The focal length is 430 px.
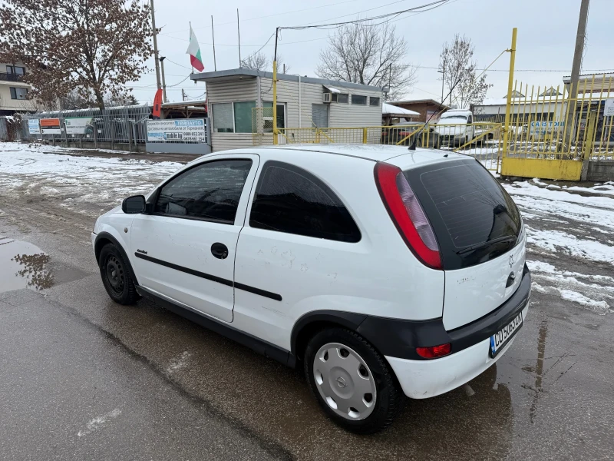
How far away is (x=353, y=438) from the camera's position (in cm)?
246

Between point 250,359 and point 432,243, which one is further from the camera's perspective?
point 250,359

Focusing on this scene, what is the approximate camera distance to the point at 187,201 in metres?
3.39

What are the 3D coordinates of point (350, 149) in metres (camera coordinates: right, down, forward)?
(0.29, -0.53, 2.82)

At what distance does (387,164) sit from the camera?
2.39 m

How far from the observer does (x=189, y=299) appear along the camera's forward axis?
331cm

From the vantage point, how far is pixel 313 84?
1970 cm

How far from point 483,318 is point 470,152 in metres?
11.5

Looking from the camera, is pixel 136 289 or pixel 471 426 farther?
pixel 136 289

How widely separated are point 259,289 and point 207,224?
699 millimetres

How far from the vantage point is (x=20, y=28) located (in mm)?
23312

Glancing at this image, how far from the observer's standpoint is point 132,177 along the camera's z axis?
13836mm

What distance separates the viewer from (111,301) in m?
4.40

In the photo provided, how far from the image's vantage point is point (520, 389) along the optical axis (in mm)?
2873

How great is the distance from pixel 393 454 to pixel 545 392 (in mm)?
1230

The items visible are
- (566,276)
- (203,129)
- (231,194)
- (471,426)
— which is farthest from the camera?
(203,129)

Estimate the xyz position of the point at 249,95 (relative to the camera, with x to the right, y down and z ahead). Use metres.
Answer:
(-2.38, -5.60, 17.77)

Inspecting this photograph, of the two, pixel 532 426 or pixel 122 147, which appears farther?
pixel 122 147

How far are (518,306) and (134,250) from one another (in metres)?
3.09

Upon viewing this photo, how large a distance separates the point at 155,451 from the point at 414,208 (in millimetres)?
1943

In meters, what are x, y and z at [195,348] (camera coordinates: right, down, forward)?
(-0.91, 0.96, 3.47)

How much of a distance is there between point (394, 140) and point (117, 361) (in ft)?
41.1

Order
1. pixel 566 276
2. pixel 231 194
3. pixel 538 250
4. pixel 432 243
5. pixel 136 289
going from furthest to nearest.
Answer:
pixel 538 250, pixel 566 276, pixel 136 289, pixel 231 194, pixel 432 243
